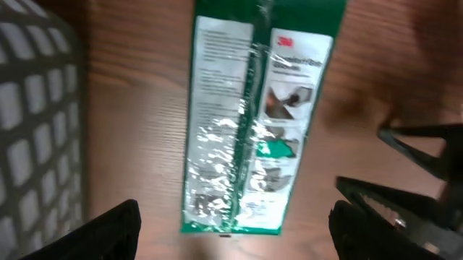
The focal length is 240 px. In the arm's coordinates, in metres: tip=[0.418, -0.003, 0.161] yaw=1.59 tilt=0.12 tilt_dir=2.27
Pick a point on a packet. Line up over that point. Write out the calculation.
Packet: at (264, 39)
Where the gripper would land: (217, 106)
Gap right in the picture ≈ 0.045 m
Gap up in the picture ≈ 0.065 m
Picture right, in the arm's axes = (cos(yaw), sin(yaw)) = (cos(1.59), sin(1.59)) = (-0.019, 1.000)
Picture up, in the arm's axes = (-sin(yaw), cos(yaw)) = (-1.000, -0.019)
Move = gap right × picture right + gap up × picture up = 0.045 × (-0.019, 1.000) + 0.065 × (-1.000, -0.019) = (-0.066, 0.044) m
Target = tip + move = (0.418, -0.003) + (-0.066, 0.044) = (0.352, 0.041) m
Distance to move = √((-0.066)² + 0.044²) = 0.079 m
Lined up before the move (within 0.02 m)? 0.079 ≥ 0.02, so no
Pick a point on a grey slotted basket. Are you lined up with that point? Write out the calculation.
Grey slotted basket: at (42, 78)
Where the gripper would land: (217, 106)
Gap right in the picture ≈ -0.110 m
Gap up in the picture ≈ 0.043 m
Picture right, in the arm's axes = (cos(yaw), sin(yaw)) = (cos(1.59), sin(1.59)) = (-0.019, 1.000)
Picture up, in the arm's axes = (-sin(yaw), cos(yaw)) = (-1.000, -0.019)
Move = gap right × picture right + gap up × picture up = -0.110 × (-0.019, 1.000) + 0.043 × (-1.000, -0.019) = (-0.041, -0.111) m
Target = tip + move = (0.418, -0.003) + (-0.041, -0.111) = (0.377, -0.114) m
Distance to move = √((-0.041)² + (-0.111)²) = 0.118 m
Lined up (within 0.02 m)? 0.118 ≥ 0.02, so no
